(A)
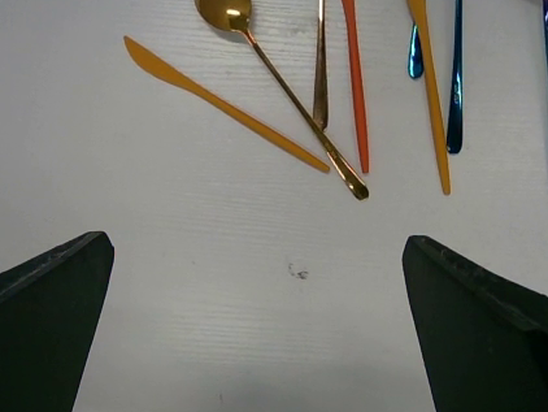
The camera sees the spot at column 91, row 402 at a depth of 0.41 m.
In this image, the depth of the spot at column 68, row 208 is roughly 0.40 m.
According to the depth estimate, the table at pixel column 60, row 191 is 0.40 m from the camera.
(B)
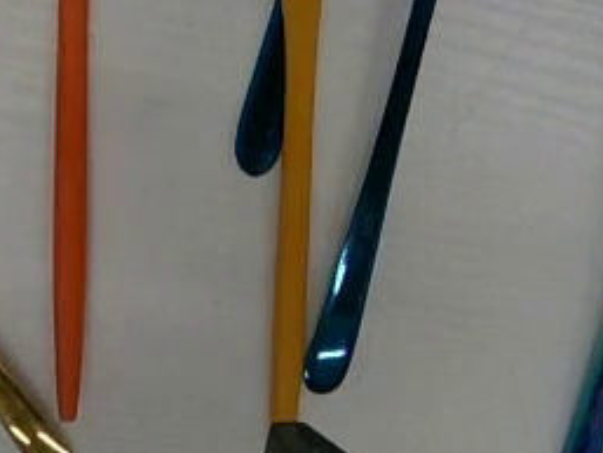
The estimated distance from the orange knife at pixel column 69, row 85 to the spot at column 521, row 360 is 0.14 m.
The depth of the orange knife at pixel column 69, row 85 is 0.21 m.
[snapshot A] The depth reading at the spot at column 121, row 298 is 0.40 m.
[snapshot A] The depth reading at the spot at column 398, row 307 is 0.39 m.
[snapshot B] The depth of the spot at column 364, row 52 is 0.22 m.
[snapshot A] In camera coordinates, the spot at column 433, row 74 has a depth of 0.37 m.
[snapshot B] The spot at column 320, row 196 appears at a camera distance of 0.23 m.
